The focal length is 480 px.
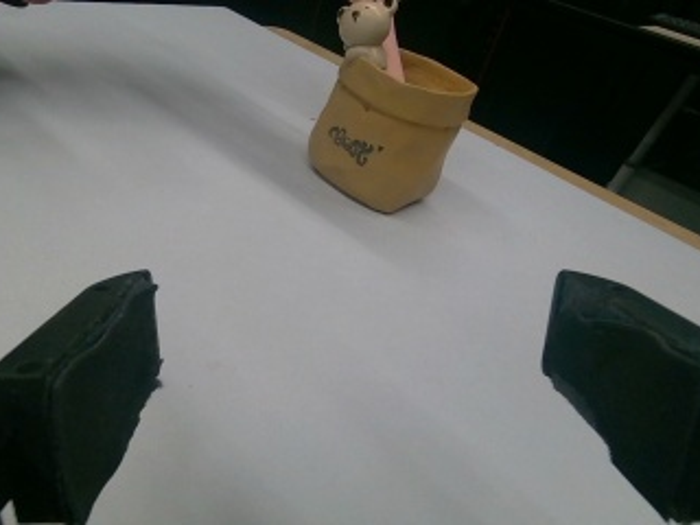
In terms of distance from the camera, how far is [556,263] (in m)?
0.304

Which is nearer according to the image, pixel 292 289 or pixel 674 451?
pixel 674 451

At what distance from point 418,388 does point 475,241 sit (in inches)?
5.23

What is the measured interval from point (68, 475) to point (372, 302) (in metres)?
0.173

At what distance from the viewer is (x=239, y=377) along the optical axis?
6.71 inches

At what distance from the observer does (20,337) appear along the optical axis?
0.512 feet

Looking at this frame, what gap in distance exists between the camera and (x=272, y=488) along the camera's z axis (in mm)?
143

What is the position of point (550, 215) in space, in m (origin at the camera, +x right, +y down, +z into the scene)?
(0.145, -0.034, 0.359)

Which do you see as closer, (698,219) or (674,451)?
(674,451)

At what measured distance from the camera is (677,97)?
1.400 metres

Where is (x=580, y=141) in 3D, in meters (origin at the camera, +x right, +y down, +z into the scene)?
(0.757, -0.401, 1.627)

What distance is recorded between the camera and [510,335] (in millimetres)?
234

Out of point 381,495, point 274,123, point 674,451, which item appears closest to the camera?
point 674,451

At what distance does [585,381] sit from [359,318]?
0.132m

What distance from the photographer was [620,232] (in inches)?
14.46

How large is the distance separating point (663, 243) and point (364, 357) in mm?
295

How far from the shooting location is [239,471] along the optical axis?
14.4 centimetres

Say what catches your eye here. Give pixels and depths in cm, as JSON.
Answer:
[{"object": "cup", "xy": [390, 132], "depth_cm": 26.2}]
